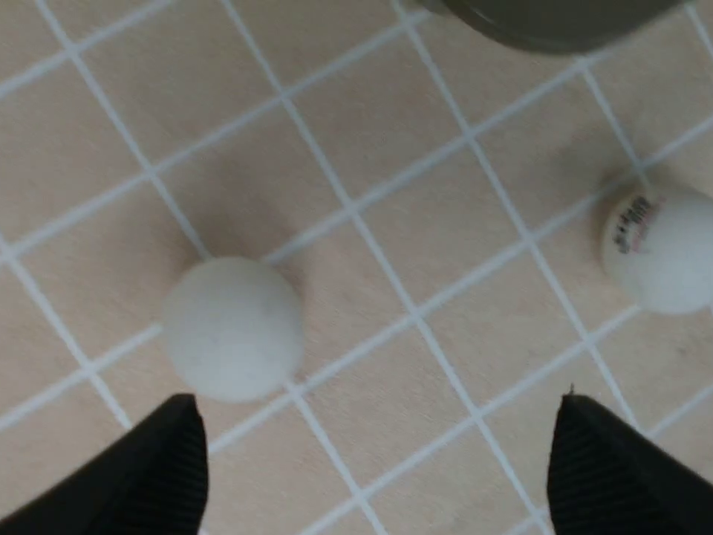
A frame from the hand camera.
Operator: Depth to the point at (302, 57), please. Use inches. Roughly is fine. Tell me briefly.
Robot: The point at (302, 57) appears at a camera distance of 8 inches.
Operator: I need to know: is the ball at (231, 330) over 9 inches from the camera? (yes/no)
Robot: No
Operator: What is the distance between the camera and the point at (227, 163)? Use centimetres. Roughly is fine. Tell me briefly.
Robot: The range from the camera to the point at (227, 163) is 21 centimetres.
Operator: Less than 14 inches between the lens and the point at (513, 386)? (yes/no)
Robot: Yes
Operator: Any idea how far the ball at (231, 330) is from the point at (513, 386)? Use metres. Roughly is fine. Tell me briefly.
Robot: The distance separating the ball at (231, 330) and the point at (513, 386) is roughly 0.10 metres.
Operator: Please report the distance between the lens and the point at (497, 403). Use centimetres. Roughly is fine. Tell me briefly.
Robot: Seen from the camera, the point at (497, 403) lies at a depth of 23 centimetres.
